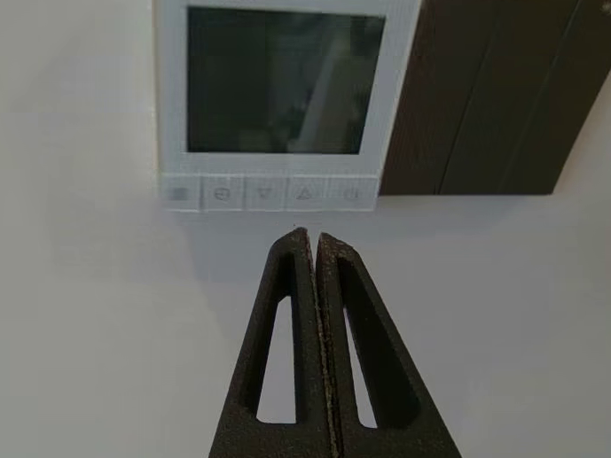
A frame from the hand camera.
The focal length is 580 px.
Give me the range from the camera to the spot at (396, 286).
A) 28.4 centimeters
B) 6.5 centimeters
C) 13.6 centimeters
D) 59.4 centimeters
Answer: A
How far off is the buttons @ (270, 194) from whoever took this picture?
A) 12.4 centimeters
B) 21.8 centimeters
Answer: B
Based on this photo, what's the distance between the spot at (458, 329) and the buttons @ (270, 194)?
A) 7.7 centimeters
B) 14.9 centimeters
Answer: B
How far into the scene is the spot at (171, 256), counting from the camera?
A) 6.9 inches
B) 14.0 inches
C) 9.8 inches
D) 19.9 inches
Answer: C
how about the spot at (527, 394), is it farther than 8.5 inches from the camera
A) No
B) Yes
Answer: B
